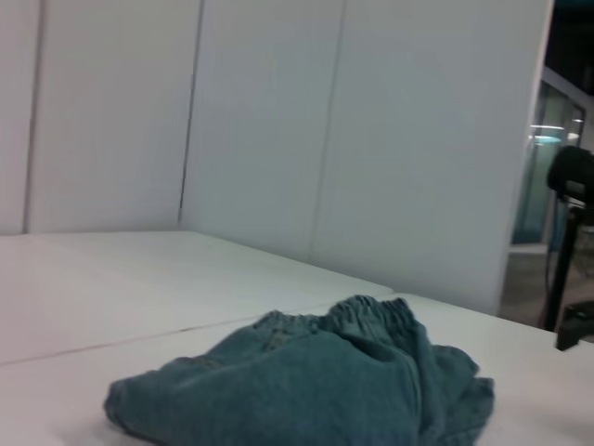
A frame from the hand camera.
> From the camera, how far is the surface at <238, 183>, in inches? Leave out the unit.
50.4
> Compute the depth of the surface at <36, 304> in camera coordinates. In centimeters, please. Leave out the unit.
66.3
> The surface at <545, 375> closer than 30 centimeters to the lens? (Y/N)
N
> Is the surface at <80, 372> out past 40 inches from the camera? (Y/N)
N
